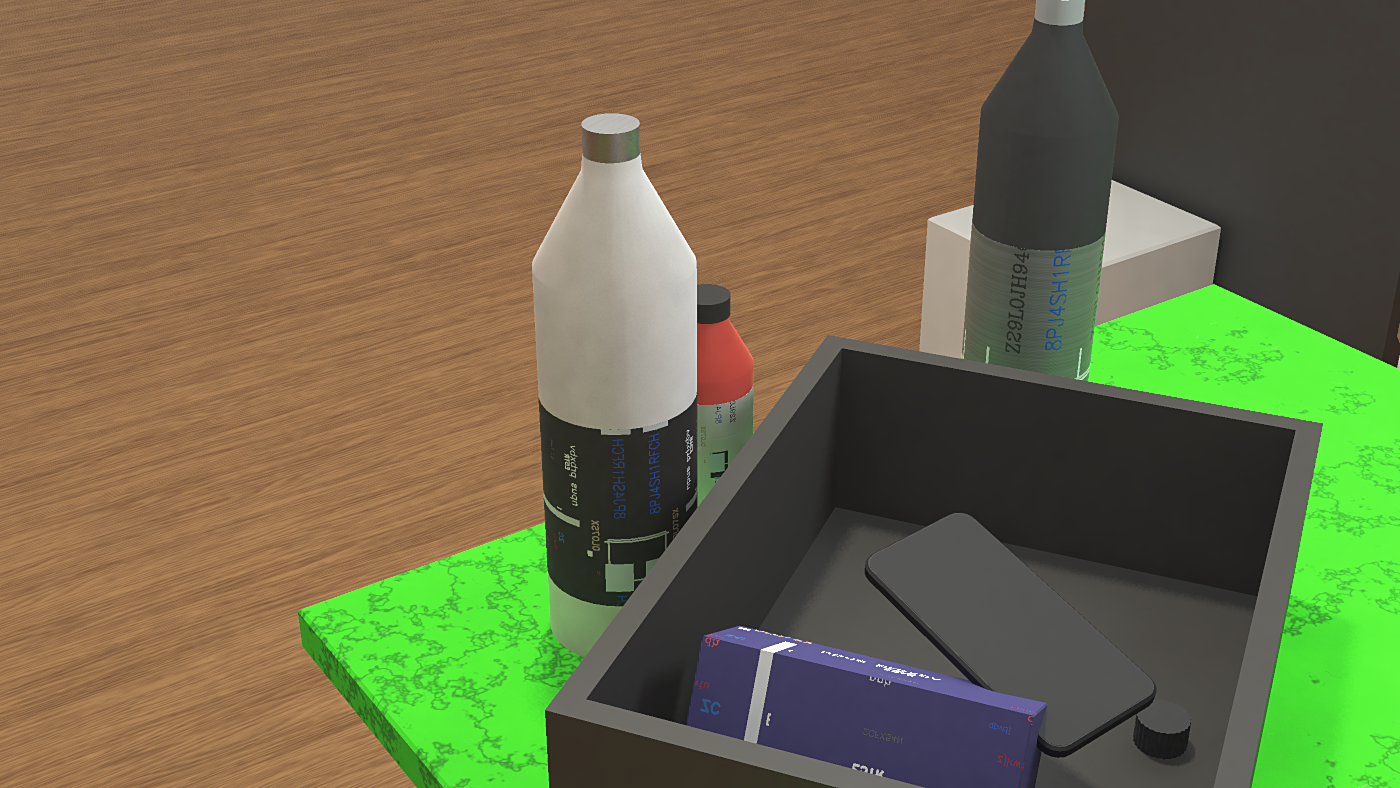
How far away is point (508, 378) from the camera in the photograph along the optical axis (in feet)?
8.645

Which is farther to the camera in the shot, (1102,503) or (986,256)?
(986,256)

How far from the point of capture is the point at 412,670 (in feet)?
3.371

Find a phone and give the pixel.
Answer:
(1010, 630)

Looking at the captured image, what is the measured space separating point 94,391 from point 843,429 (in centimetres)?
175.2

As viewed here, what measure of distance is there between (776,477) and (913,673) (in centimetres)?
18.6

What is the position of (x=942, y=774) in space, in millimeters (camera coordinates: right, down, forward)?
(113, 178, 838)

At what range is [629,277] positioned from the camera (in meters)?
0.922

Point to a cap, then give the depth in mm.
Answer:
[1162,730], 949 mm

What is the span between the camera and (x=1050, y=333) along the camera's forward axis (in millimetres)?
1189

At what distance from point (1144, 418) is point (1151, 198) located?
62.64 inches

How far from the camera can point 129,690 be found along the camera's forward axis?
1997 mm

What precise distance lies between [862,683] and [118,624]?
1.471m

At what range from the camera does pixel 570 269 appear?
0.926 meters

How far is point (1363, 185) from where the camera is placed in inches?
90.20

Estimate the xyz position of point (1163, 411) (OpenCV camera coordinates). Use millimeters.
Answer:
(272, 10, 1053)

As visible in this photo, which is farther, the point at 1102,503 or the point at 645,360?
the point at 1102,503

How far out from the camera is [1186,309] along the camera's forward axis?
1434 mm
